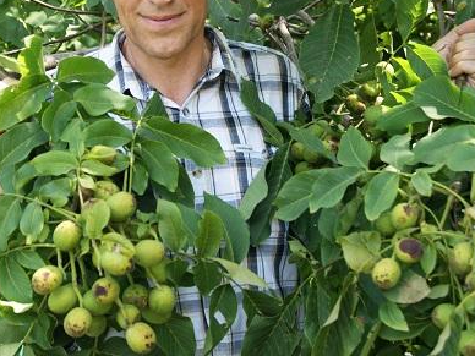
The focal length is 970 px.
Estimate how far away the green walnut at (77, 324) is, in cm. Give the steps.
Endpoints: (77, 306), (77, 337)
Physical size ≈ 4.1 cm
Apparent size = 337 − 306 = 31 px
Distance = focal length × physical size ÷ apparent size = 970 × 4.1 ÷ 31 = 128.3 cm
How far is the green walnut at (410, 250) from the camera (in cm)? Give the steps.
Endpoints: (393, 250), (423, 250)
Physical size ≈ 3.6 cm
Apparent size = 423 − 393 = 30 px
Distance = focal length × physical size ÷ apparent size = 970 × 3.6 ÷ 30 = 116.4 cm
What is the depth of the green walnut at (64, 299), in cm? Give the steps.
Endpoints: (48, 309), (76, 290)
Physical size ≈ 4.5 cm
Apparent size = √((76 − 48)² + (309 − 290)²) = 34 px
Distance = focal length × physical size ÷ apparent size = 970 × 4.5 ÷ 34 = 128.4 cm
